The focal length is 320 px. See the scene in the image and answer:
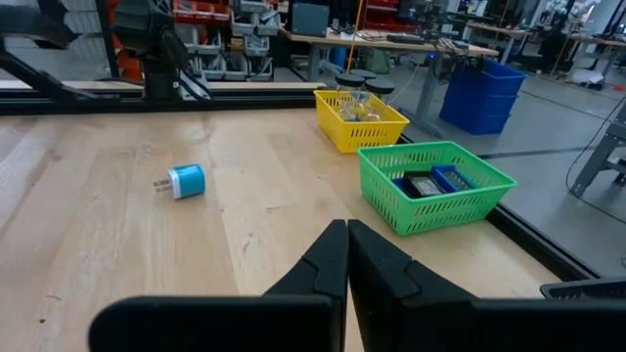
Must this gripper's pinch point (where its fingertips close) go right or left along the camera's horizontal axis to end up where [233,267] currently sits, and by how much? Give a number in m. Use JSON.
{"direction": "left", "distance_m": 0.082}

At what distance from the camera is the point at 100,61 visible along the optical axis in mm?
2204

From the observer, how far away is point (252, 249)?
0.300 m

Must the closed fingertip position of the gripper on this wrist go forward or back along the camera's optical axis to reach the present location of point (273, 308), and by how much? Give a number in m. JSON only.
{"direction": "back", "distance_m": 0.074}

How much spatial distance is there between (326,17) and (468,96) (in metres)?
1.552

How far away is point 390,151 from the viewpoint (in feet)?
1.301

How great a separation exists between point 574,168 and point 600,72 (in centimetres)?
333.9

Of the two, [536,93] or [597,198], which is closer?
[597,198]

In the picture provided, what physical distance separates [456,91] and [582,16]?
3386mm

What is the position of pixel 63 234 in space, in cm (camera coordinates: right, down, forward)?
(-23.2, 5.0, 29.1)

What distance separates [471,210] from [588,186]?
2498 mm

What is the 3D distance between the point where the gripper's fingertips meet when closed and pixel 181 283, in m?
0.204

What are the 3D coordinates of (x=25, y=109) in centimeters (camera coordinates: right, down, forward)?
(-44.1, -10.7, 48.2)

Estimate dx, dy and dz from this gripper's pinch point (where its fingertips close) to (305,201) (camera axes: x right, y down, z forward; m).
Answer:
(-0.021, 0.008, 0.267)

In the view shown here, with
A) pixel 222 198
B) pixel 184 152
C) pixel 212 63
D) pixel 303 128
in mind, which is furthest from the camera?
pixel 212 63

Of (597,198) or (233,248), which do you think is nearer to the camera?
(233,248)

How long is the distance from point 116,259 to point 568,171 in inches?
118.39

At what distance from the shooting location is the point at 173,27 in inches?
20.57

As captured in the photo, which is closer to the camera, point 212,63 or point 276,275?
point 276,275

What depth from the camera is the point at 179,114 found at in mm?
557

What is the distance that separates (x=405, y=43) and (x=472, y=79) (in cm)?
85.7

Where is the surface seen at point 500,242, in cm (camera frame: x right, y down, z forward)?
(20.3, 7.0, 34.7)

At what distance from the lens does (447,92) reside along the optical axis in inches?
119.18

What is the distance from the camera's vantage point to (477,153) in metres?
2.561

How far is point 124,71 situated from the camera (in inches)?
86.66

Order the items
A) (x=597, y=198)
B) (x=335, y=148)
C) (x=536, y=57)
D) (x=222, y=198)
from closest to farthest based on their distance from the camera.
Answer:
(x=222, y=198) < (x=335, y=148) < (x=597, y=198) < (x=536, y=57)

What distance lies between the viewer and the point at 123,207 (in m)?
0.331
